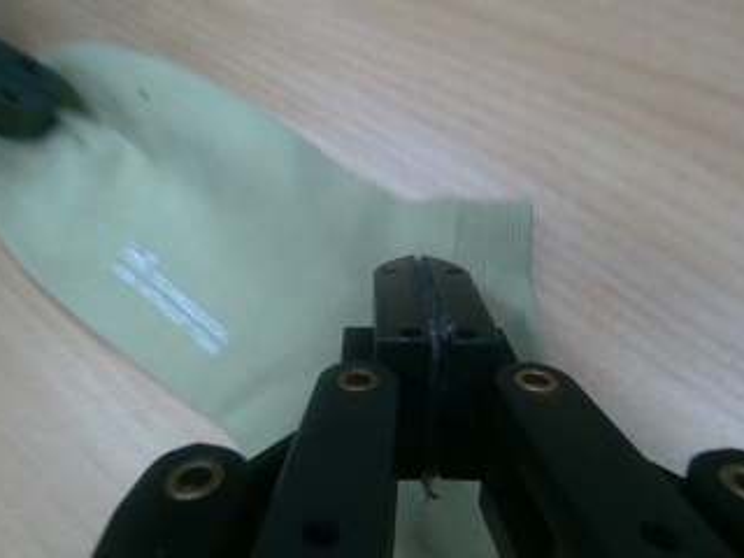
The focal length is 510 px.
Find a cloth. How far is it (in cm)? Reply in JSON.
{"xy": [184, 222], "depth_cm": 14.4}
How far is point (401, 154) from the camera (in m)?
0.149
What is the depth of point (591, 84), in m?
0.150
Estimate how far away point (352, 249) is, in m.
0.124
